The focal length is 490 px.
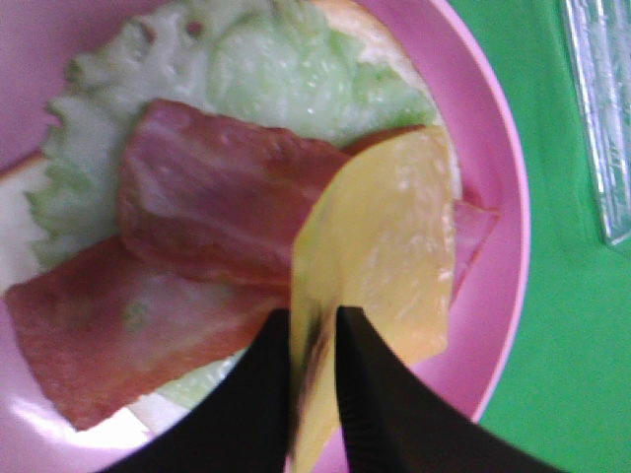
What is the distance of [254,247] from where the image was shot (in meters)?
0.133

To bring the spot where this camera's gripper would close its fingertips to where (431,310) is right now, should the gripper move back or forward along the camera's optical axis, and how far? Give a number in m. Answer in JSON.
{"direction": "forward", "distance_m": 0.036}

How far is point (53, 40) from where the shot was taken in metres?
0.125

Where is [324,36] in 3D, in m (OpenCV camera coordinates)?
(0.003, -0.050, 0.138)

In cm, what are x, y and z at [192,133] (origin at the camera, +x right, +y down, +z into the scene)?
(-3.1, -2.1, 12.4)

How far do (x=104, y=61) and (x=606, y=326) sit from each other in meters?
0.262

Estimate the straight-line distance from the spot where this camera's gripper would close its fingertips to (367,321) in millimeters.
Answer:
19

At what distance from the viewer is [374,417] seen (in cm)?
7.3

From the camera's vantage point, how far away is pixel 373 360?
0.090 meters

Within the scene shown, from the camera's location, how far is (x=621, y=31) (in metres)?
0.213

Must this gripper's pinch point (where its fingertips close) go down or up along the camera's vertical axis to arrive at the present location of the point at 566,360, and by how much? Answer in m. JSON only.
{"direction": "down", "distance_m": 0.041}

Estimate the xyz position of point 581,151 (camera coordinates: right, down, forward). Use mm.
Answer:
(122, -29, 223)

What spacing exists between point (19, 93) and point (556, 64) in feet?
0.651

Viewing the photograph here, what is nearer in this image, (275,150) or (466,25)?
(275,150)

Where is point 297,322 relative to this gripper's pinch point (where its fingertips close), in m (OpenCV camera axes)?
(-0.003, -0.009, -0.019)

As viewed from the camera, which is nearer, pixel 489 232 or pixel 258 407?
pixel 258 407

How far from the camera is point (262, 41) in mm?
130

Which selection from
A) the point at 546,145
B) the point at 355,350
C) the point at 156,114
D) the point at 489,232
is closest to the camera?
the point at 355,350

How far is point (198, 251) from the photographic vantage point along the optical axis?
127mm

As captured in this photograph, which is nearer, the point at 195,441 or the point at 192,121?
the point at 195,441

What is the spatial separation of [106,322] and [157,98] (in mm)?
57

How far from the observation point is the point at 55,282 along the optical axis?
0.115m

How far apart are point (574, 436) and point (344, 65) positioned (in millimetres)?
238

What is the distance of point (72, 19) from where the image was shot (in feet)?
0.410

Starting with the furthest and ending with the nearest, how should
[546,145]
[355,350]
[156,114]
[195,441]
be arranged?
1. [546,145]
2. [156,114]
3. [355,350]
4. [195,441]

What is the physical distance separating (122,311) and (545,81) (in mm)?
187
